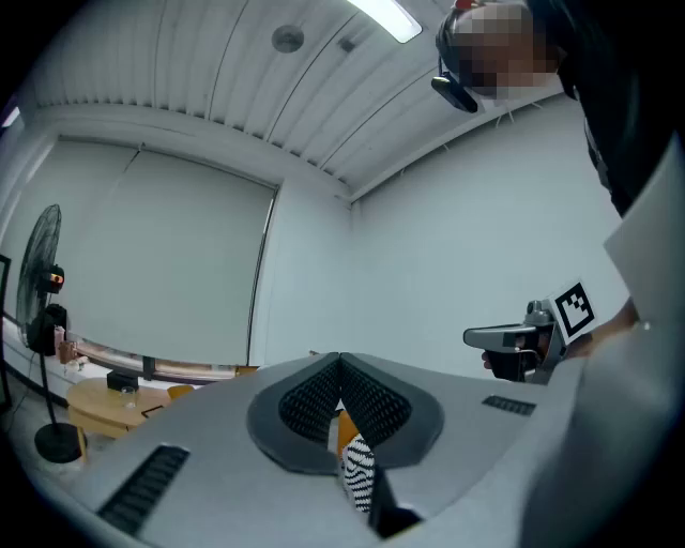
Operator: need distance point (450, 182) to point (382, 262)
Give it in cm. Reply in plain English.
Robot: Between point (450, 182) and point (382, 262), the distance is 105.6 cm.
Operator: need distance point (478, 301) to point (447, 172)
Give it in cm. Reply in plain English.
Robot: Between point (478, 301) and point (447, 172), the distance is 124.3 cm.
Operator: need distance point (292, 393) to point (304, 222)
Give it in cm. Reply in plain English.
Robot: Between point (292, 393) and point (304, 222), the distance is 179.4 cm.
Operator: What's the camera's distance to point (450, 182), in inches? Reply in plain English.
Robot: Relative to the camera, point (450, 182) sits at a depth of 48.8 in.
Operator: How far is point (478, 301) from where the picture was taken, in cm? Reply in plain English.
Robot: Point (478, 301) sits 94.5 cm from the camera.
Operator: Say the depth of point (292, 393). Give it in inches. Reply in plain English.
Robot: From the viewpoint of this photo, point (292, 393) is 2.5 in away.
